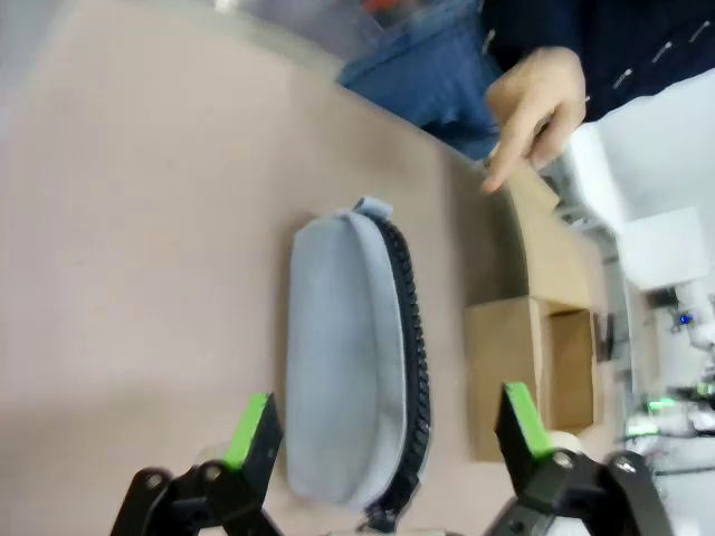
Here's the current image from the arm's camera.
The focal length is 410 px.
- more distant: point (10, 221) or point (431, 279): point (431, 279)
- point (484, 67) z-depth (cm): 57.5
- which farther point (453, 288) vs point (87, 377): point (453, 288)
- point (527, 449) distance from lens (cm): 9.7
